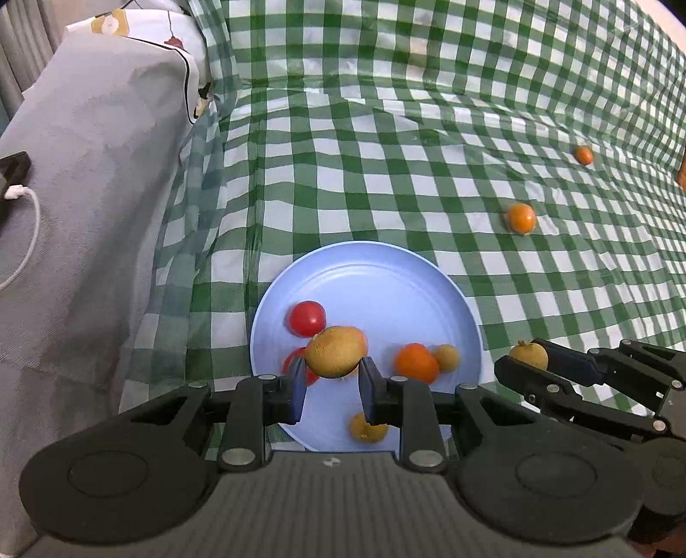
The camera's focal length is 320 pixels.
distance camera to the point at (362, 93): 0.449 metres.
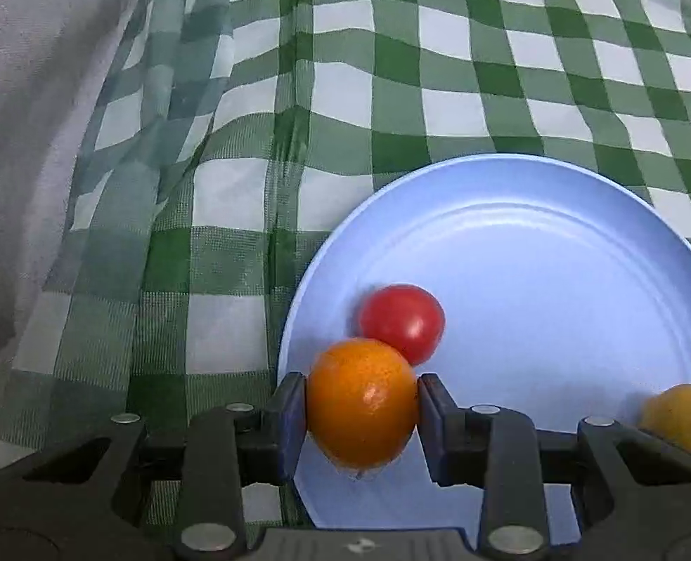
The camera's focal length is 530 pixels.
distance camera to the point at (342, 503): 0.169 metres.
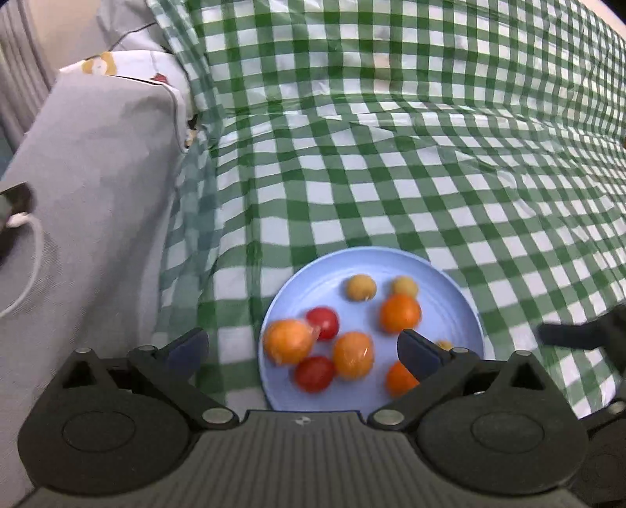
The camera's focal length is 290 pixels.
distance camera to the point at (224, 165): 0.389 metres.
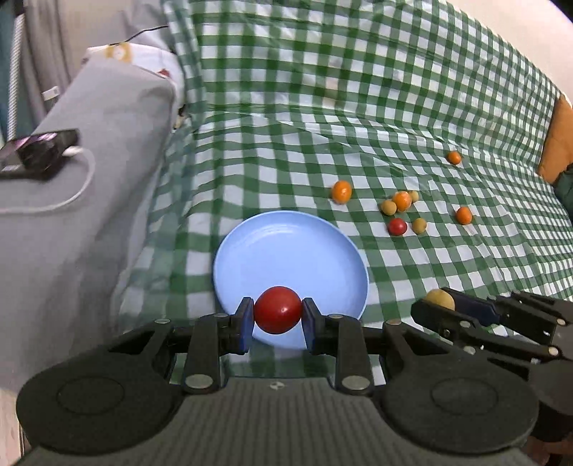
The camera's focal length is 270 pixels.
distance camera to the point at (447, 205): 0.486 metres.
